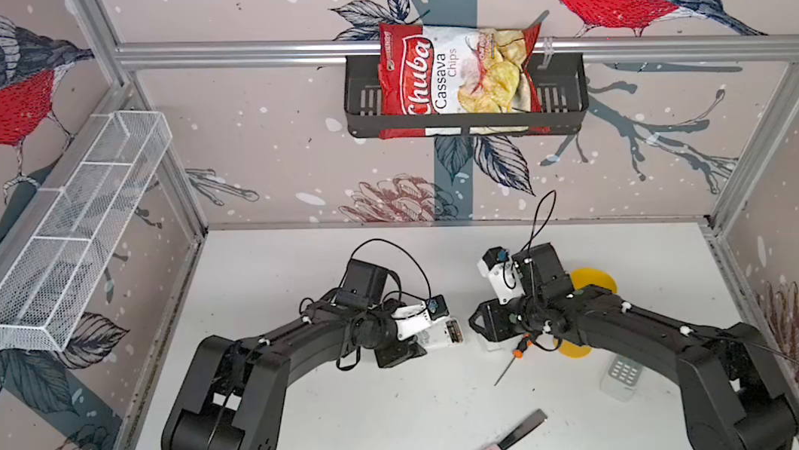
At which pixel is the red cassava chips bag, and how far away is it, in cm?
(433, 79), 88.8 cm
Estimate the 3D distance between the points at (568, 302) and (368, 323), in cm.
27.7
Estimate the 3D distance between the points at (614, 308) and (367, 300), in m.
0.338
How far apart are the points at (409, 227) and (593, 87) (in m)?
0.490
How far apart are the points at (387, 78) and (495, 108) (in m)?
0.185
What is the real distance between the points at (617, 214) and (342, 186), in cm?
63.4
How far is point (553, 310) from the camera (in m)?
0.743
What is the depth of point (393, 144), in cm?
113.3
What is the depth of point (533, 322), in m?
0.822
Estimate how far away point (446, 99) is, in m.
0.894
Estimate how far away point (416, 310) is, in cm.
86.2
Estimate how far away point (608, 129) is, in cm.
110.2
